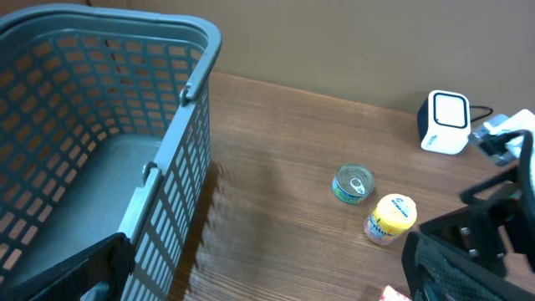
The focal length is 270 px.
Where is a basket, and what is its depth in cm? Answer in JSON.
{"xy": [106, 68], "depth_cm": 45.2}
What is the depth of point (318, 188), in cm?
54.4
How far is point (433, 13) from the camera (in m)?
0.531
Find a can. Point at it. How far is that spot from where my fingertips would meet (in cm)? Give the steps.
Where the fingertips would meet: pixel (265, 246), depth ≈ 9.5 cm
Can: pixel (354, 183), depth ≈ 51.7 cm
Forward = object depth - fingertip depth = 51.7 - 9.5 = 42.2 cm
Right of the fingertips ≈ 16.5 cm
Down from the fingertips ≈ 2.8 cm
Total distance = sqrt(forward^2 + right^2 + down^2) = sqrt(42.2^2 + 16.5^2 + 2.8^2) = 45.4 cm
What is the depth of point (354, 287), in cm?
43.2
